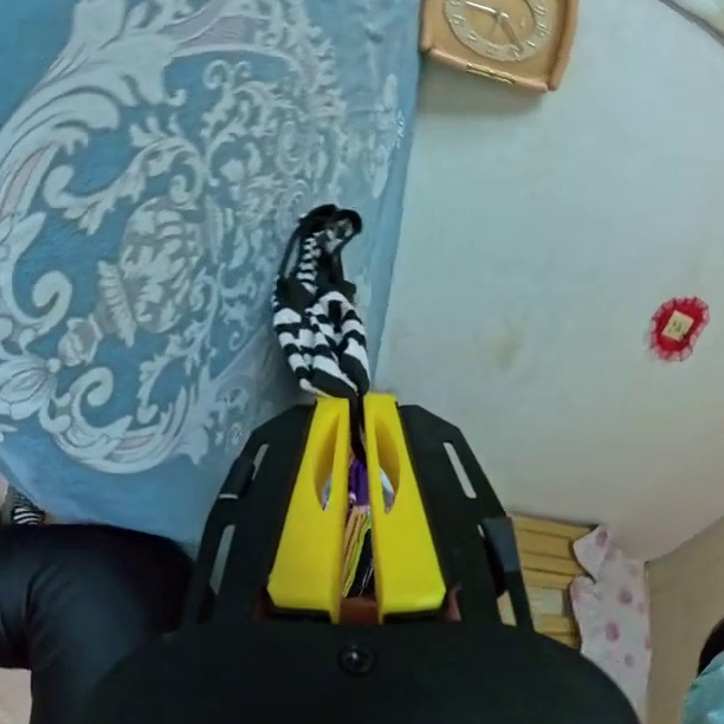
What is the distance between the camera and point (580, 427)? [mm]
about 1705 mm
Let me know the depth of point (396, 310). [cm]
about 158.4 cm
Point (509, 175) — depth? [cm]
about 108.0 cm
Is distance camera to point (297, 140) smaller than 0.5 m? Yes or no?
yes
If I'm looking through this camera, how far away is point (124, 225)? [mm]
about 163 mm
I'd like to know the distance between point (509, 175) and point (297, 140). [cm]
about 104.7 cm
